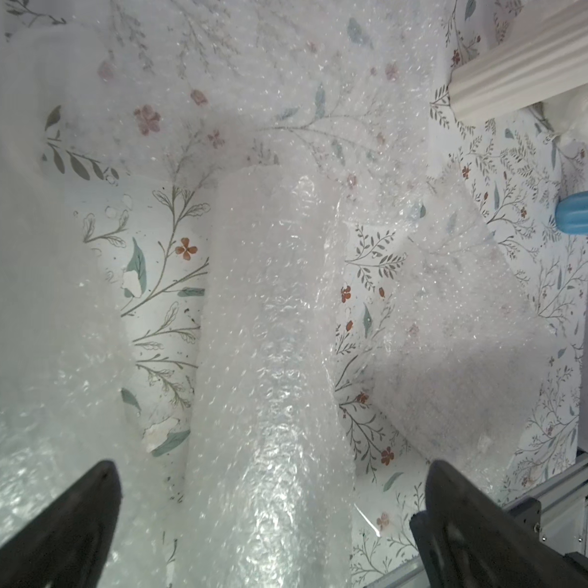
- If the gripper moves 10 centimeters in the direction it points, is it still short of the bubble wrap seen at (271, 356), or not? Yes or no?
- No.
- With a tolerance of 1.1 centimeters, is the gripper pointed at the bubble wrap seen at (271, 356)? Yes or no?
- No.
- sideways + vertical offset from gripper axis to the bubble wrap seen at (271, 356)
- 0.3 centimeters left, 2.2 centimeters down.
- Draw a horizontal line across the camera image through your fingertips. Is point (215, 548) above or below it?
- Below.
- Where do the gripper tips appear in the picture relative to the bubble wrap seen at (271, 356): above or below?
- Below.
